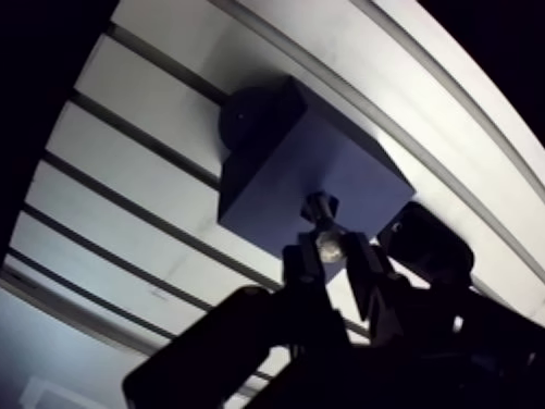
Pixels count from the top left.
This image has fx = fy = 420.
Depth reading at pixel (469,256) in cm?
31.1

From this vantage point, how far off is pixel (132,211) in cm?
28.7

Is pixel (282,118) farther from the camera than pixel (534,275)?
no

